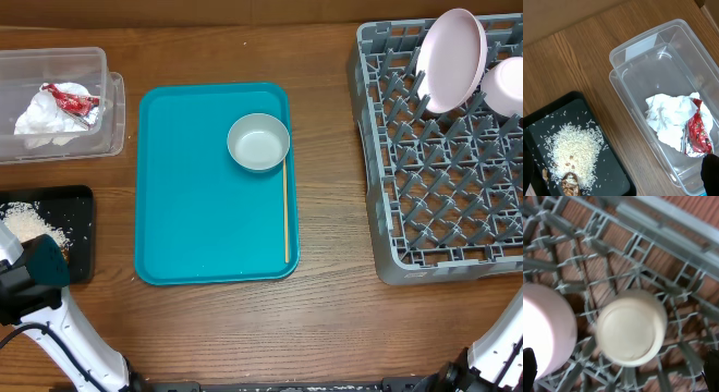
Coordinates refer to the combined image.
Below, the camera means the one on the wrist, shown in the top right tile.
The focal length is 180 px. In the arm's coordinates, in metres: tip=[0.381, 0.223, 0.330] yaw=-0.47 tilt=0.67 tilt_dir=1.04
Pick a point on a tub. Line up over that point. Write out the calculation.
Tub: at (662, 76)
Where the gripper would land: (610, 141)
Gap right in the image ~ 0.130 m
Gap up in the image ~ 0.167 m
Image right, in the arm's axes = (cos(yaw), sin(yaw)) = (cos(-0.47), sin(-0.47)) = (0.892, -0.453)
Image up, in the arm's axes = (-sin(yaw), cos(yaw)) = (0.453, 0.892)
Move = gap right * image right + gap up * image up = 0.130 * (0.892, -0.453) + 0.167 * (0.453, 0.892) = (0.192, 0.090) m
Target = tip + move = (0.381, 0.223) + (0.192, 0.090) = (0.573, 0.313) m
Distance to move = sqrt(0.192**2 + 0.090**2) = 0.212 m
Lined up already (within 0.02 m)? 0.212 >= 0.02, so no
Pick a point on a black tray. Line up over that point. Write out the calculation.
Black tray: at (609, 163)
Where the gripper would land: (610, 141)
Gap right in the image ~ -0.002 m
Gap up in the image ~ -0.048 m
Image right, in the arm's axes = (cos(yaw), sin(yaw)) = (cos(-0.47), sin(-0.47)) = (0.892, -0.453)
Image up, in the arm's axes = (-sin(yaw), cos(yaw)) = (0.453, 0.892)
Move = gap right * image right + gap up * image up = -0.002 * (0.892, -0.453) + (-0.048) * (0.453, 0.892) = (-0.024, -0.042) m
Target = tip + move = (0.381, 0.223) + (-0.024, -0.042) = (0.357, 0.181) m
Distance to move = sqrt((-0.024)**2 + (-0.042)**2) = 0.048 m
Lined up already (within 0.02 m)? 0.048 >= 0.02, so no
